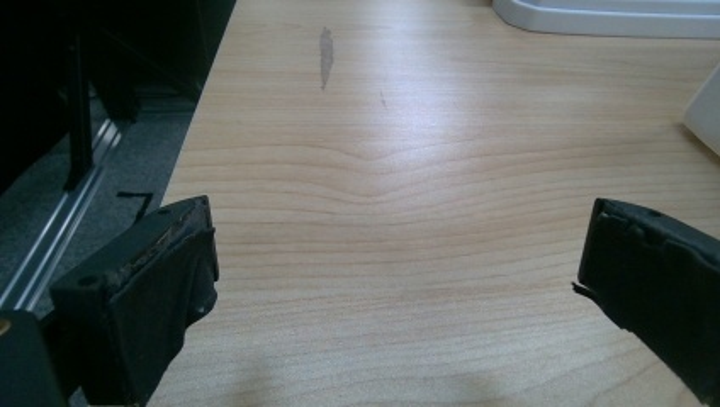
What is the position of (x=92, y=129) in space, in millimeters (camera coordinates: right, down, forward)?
(-830, -230, 1133)

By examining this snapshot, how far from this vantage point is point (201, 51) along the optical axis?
1153 millimetres

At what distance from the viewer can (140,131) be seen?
1.26 metres

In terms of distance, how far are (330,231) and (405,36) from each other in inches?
8.21

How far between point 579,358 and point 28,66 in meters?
1.29

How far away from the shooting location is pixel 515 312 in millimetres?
133

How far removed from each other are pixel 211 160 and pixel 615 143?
22.2 cm

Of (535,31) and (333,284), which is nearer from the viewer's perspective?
(333,284)

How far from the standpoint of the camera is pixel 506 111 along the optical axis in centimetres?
22.7

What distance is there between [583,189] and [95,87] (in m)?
1.44

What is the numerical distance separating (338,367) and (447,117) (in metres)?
0.15

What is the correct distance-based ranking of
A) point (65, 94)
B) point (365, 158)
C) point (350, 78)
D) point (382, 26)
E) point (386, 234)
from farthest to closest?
point (65, 94) > point (382, 26) > point (350, 78) > point (365, 158) > point (386, 234)

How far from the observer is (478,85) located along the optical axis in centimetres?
24.6

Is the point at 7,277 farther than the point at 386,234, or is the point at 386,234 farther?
the point at 7,277

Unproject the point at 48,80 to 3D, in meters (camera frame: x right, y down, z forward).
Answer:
(-0.849, -0.336, 0.996)

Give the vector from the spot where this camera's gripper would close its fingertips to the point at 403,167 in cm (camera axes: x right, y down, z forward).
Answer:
(1.2, -2.0, 7.2)

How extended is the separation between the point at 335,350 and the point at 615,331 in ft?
0.33

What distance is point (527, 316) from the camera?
5.19 inches

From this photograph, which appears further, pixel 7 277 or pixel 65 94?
pixel 65 94

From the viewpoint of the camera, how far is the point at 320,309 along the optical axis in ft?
0.42

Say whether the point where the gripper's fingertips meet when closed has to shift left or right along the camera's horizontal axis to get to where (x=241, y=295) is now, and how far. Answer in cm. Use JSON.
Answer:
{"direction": "left", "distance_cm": 5.2}

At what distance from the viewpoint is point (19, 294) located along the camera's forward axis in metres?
0.83

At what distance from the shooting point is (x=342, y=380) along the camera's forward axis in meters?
0.11

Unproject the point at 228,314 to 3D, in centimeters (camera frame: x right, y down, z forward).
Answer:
(-4.5, 3.8, 12.5)

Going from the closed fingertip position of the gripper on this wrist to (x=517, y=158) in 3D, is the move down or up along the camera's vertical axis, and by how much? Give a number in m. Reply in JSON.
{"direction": "up", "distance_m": 0.026}

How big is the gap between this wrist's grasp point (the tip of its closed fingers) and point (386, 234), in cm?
4.4

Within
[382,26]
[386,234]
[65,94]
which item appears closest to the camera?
[386,234]
